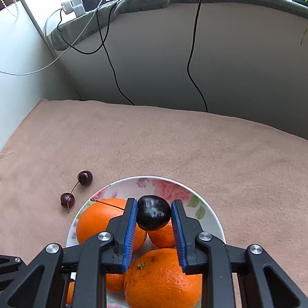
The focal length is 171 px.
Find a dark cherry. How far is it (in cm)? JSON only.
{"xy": [153, 212], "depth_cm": 11.9}
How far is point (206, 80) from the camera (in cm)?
34.0
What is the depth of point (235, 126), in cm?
23.7
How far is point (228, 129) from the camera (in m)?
0.24
